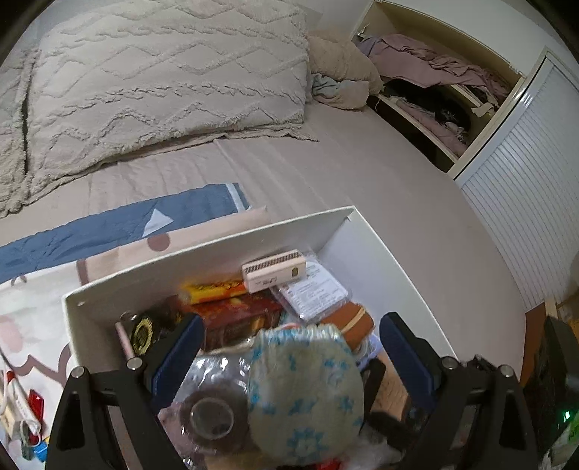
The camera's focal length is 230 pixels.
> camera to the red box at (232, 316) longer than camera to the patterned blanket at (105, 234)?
no
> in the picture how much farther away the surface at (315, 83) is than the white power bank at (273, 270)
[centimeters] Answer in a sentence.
The surface at (315, 83) is more remote from the camera than the white power bank at (273, 270) by 47.9 centimeters.
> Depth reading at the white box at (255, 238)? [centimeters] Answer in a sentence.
The distance from the camera to the white box at (255, 238) is 17.5 centimeters.
